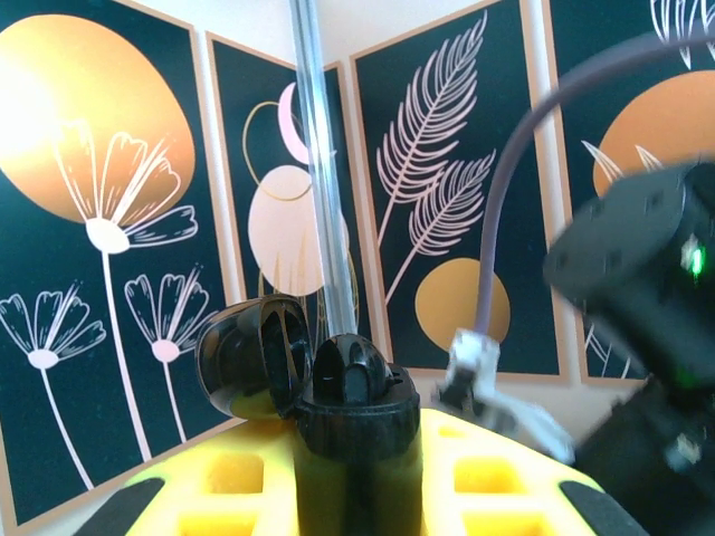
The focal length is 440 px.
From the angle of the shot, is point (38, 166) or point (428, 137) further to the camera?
point (428, 137)

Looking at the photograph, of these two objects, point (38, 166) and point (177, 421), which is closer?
point (38, 166)

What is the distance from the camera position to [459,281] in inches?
31.19

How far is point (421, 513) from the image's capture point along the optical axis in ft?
0.214

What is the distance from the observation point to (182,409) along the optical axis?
2.049 ft

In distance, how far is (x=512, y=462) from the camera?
6.9 centimetres

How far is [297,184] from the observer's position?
2.846ft

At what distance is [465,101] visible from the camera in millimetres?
744

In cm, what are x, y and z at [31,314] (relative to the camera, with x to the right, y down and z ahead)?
(-35.5, 4.8, 48.0)

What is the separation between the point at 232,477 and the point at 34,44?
62.6 centimetres

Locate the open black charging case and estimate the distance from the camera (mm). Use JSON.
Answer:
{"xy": [336, 380], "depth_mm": 72}

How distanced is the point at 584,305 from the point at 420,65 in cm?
72.7

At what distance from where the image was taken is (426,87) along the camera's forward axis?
780 millimetres

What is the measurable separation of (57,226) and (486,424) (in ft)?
1.694

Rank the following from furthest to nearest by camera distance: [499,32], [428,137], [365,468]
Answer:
[428,137], [499,32], [365,468]

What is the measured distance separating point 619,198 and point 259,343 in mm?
171

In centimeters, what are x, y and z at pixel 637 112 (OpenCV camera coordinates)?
(39.7, -22.3, 61.6)

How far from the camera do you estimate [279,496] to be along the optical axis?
0.060 metres
